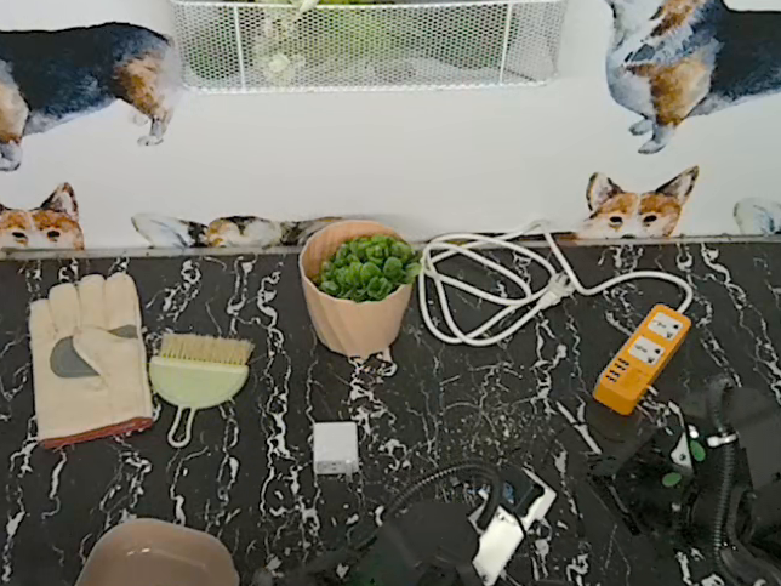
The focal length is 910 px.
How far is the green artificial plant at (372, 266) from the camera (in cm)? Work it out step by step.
Opposite edges: (325, 266), (420, 266)
True size ≈ 11.1 cm
Size in the image = 420 - 325 = 95 px
Depth = focal length * true size / size in the image = 910 * 11.1 / 95 = 106.3 cm
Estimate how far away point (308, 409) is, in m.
1.076
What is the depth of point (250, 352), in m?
1.127
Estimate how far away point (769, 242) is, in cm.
127.2
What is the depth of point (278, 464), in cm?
102.8
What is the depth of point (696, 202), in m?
1.233
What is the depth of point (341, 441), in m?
1.029
